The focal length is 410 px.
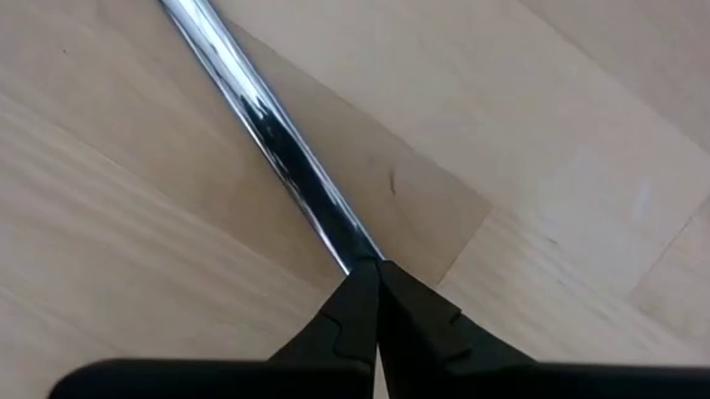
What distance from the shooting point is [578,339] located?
12.0 centimetres

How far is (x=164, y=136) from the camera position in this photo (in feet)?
0.327

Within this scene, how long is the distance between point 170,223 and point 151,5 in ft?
0.175

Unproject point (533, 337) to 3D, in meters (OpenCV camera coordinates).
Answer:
(0.051, 0.040, 0.119)

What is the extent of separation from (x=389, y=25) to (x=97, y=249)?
94 millimetres

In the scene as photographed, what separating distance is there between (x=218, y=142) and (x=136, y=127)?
0.020 m

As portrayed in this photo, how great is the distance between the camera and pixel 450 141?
0.108 metres

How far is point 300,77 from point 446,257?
61 millimetres

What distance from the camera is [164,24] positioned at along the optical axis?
9.6 centimetres

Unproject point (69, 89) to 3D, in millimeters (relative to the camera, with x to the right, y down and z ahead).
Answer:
(-70, -27, 96)

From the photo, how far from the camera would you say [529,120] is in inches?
4.32

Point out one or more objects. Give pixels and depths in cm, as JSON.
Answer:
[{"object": "narrow shaft", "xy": [355, 254], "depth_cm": 10.9}]

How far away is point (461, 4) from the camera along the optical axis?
0.104 m

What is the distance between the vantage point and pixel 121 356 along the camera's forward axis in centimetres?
10.8

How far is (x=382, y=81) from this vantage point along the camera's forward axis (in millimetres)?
104
